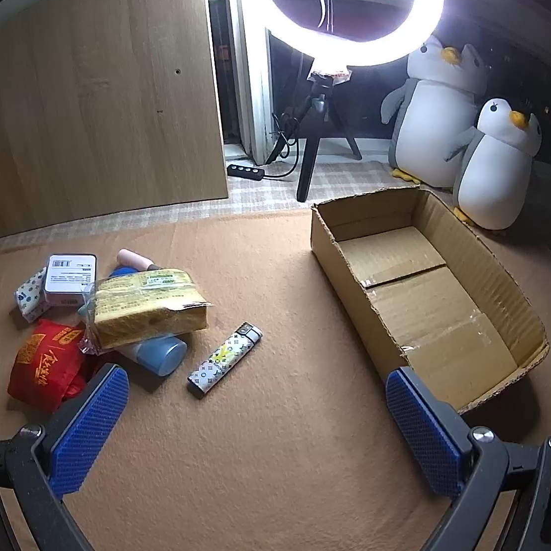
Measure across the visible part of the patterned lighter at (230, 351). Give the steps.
Physical size ≈ 9.0 cm
Edges: (190, 391), (256, 327)
Apparent size = √((256 − 190)² + (391 − 327)²) = 92 px
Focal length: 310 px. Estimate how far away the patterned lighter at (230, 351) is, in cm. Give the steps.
Distance = focal length × physical size ÷ apparent size = 310 × 9.0 ÷ 92 = 30.3 cm
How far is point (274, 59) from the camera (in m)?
0.42
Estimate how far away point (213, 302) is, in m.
0.34
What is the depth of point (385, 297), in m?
0.32
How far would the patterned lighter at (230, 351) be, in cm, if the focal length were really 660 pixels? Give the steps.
Distance = focal length × physical size ÷ apparent size = 660 × 9.0 ÷ 92 = 64.6 cm
